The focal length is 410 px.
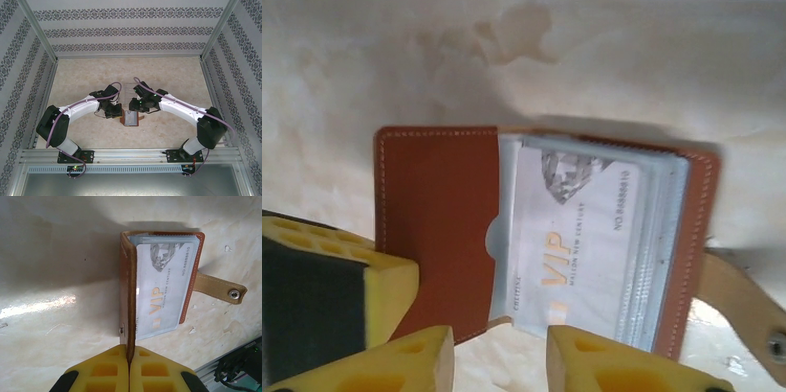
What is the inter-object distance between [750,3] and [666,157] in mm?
62

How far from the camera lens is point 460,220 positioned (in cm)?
18.0

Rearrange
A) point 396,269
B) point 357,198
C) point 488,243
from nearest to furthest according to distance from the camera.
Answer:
point 396,269 → point 488,243 → point 357,198

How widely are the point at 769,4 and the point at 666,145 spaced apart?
6.1 centimetres

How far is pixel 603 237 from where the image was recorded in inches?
7.16

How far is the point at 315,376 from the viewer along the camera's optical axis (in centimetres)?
6.6

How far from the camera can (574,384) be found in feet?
0.217

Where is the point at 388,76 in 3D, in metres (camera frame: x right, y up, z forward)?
(-0.077, 0.067, 0.227)

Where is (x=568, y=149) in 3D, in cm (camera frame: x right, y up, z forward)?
(1.9, 2.0, 17.6)

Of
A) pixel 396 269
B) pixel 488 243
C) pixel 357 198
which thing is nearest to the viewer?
pixel 396 269

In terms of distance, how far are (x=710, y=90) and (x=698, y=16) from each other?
0.029 meters

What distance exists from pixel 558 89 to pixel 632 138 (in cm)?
4.0

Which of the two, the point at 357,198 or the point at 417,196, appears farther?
the point at 357,198

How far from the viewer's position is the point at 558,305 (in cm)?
19.6

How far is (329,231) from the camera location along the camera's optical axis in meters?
0.162

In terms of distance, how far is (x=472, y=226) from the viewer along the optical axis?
0.185m

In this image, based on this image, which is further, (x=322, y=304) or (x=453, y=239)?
(x=453, y=239)

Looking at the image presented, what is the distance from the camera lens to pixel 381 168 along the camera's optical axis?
152 millimetres

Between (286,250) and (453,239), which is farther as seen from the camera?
(453,239)

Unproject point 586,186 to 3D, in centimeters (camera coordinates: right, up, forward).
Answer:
(2.6, 0.4, 17.8)

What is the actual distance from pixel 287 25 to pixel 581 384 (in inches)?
11.11

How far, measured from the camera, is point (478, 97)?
0.207m
